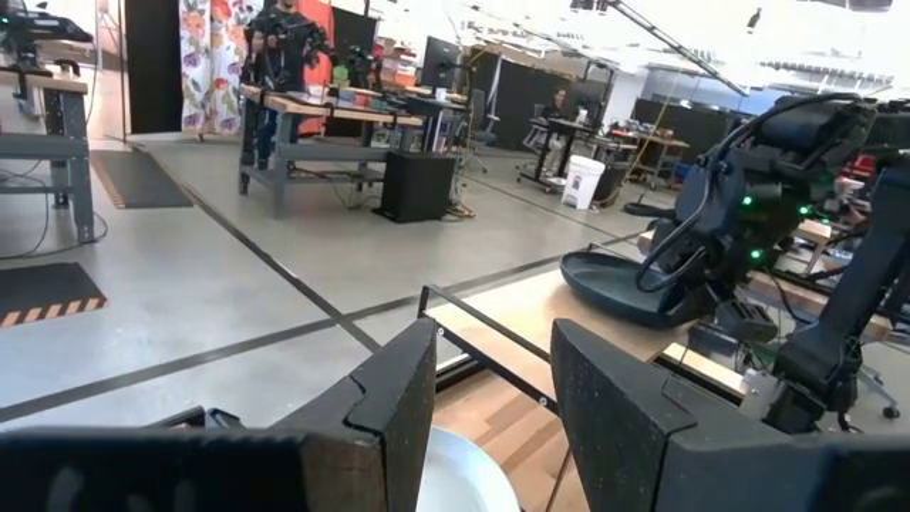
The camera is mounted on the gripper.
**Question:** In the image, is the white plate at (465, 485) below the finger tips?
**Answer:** yes

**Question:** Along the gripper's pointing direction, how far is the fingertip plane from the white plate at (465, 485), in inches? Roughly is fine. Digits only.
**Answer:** 10

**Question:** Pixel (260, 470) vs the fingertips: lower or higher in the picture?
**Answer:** lower

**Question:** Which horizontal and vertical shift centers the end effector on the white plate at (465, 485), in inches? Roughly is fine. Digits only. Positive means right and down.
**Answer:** (+0, +13)

